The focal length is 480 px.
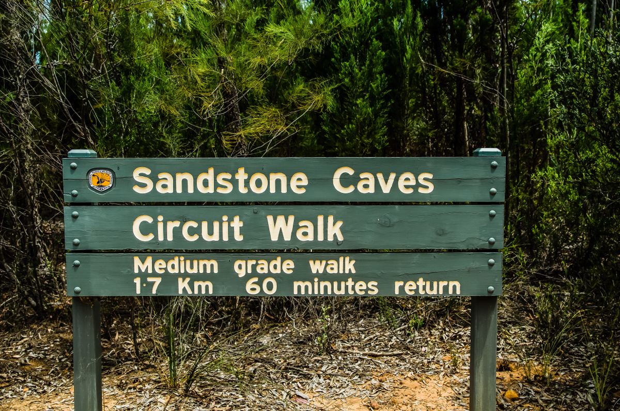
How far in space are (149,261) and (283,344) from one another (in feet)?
7.71

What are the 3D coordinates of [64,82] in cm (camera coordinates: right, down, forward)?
(-282, -141, 547)

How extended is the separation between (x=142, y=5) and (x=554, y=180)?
3996 mm

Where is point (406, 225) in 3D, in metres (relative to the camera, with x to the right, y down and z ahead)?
(0.47, 0.10, 2.34)

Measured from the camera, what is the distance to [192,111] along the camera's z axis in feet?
15.1

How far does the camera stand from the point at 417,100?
5.18 meters

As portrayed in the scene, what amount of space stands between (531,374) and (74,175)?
11.5ft

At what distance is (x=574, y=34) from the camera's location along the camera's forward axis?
5.36m

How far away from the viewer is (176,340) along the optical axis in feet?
13.7

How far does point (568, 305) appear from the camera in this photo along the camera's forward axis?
407cm

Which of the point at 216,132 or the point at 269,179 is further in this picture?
the point at 216,132

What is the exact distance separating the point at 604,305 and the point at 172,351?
3.44 meters

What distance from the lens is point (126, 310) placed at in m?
5.01

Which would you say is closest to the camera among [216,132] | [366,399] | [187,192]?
[187,192]

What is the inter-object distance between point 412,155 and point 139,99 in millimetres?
2938

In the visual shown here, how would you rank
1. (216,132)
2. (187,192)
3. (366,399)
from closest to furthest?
(187,192) < (366,399) < (216,132)

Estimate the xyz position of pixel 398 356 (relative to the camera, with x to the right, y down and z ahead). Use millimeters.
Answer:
(768, 1320, 4156)

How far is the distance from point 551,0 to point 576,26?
0.41m

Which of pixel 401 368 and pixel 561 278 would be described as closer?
pixel 401 368

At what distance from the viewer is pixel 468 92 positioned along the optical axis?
17.6ft

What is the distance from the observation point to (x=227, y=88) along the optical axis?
4492 mm

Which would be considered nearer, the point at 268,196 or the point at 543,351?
the point at 268,196

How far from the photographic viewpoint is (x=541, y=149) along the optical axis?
5.28m
